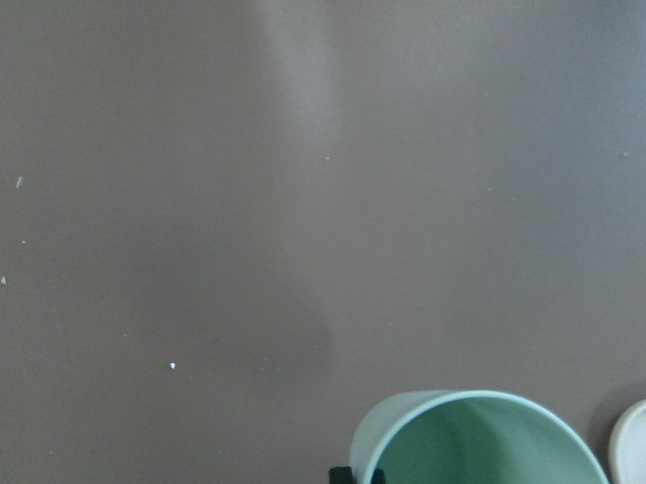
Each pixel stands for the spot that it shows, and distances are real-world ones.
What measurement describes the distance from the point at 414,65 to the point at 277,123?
10.1cm

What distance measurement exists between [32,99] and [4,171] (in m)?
0.049

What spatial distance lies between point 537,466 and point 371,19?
0.279 m

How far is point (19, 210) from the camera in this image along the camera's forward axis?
0.283m

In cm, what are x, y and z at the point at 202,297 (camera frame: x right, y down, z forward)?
(-7.3, 3.2, 28.5)

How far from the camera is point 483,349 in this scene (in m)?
0.295

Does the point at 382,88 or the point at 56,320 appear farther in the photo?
the point at 382,88

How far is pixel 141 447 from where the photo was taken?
27.2cm

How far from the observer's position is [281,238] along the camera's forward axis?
293mm

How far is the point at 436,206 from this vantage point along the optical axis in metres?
0.304

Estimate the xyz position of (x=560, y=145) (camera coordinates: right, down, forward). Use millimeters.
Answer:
(160, -67, 316)

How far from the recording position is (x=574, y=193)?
31.3 cm

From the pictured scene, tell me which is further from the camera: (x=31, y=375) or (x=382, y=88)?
(x=382, y=88)

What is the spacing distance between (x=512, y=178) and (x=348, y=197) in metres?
0.110

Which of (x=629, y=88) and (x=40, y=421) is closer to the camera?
(x=40, y=421)

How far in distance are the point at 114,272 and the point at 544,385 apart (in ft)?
0.902

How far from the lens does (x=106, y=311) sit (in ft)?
0.917

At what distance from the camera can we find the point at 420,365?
0.291m

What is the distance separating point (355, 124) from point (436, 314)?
0.132 m

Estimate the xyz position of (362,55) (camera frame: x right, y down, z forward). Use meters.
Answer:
(0.026, -0.126, 0.312)

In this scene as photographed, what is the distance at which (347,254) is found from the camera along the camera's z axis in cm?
29.5
